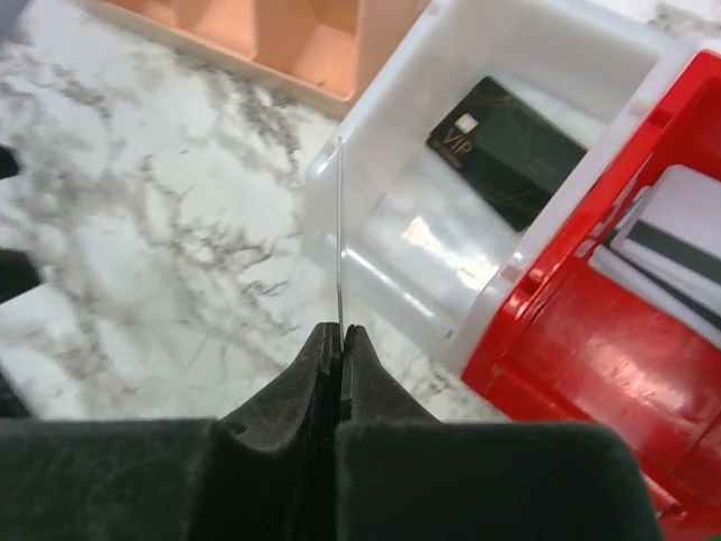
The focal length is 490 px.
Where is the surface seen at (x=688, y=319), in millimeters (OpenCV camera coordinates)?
(169, 25, 249)

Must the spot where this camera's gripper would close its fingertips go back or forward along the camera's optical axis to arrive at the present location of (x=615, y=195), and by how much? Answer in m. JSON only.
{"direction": "forward", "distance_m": 0.054}

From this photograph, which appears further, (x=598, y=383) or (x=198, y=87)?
(x=198, y=87)

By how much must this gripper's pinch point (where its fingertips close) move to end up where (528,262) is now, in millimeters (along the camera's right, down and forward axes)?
(77, -23, 61)

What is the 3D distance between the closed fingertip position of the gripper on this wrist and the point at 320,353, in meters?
0.04

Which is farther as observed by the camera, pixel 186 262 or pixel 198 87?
pixel 198 87

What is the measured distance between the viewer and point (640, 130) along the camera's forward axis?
20.5 centimetres

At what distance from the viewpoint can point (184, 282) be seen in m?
0.36

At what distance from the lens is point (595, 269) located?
0.892 feet

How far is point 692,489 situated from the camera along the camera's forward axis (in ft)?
0.71

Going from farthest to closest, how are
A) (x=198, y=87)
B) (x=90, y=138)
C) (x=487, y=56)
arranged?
(x=90, y=138) → (x=198, y=87) → (x=487, y=56)

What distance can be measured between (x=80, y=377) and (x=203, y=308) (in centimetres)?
12.3

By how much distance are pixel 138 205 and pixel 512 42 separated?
0.30 metres

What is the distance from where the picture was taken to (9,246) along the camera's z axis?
43.4 cm

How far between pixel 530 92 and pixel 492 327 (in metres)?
0.17

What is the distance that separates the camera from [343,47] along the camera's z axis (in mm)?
351

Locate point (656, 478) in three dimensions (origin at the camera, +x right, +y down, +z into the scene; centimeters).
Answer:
(13.8, 9.7, 22.4)

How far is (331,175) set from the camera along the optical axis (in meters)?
0.26

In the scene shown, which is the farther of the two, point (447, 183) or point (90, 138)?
point (90, 138)

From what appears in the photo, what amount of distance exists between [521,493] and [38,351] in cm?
46.6

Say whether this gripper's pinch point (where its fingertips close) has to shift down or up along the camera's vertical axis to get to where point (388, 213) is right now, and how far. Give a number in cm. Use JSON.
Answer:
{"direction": "up", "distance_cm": 5.7}

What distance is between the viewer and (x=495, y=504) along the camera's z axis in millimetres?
29

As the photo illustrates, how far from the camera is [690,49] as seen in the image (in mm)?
205

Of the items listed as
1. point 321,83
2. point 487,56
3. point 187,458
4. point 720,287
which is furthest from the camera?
point 321,83

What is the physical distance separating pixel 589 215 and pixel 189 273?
276 millimetres

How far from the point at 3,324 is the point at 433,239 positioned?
378 millimetres

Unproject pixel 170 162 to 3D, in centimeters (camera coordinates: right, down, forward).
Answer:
(-15.1, -8.6, 38.8)
